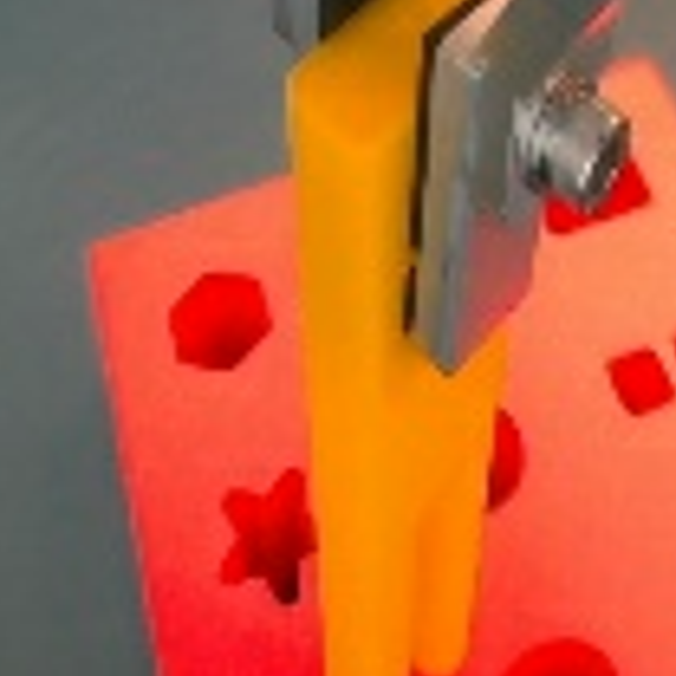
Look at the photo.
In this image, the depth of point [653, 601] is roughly 302 millimetres.
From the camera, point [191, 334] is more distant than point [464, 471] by 187 millimetres.
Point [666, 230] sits 373 millimetres from the camera.
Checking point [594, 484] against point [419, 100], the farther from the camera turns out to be point [594, 484].
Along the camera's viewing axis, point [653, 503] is 318 millimetres out.
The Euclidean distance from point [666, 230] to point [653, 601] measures 116 millimetres.
